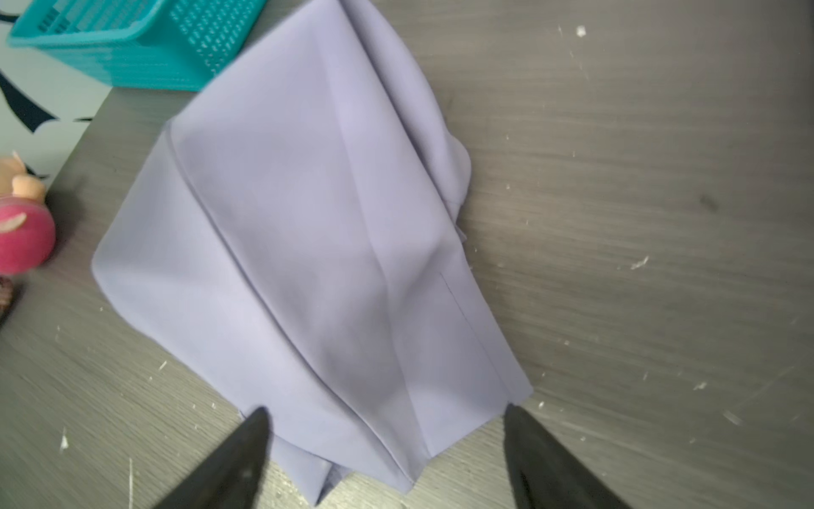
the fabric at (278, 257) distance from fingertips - 8.7 centimetres
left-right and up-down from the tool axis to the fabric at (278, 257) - left 5.3 centimetres; up 2.4 centimetres
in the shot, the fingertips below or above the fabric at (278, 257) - below
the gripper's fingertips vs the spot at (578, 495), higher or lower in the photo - higher
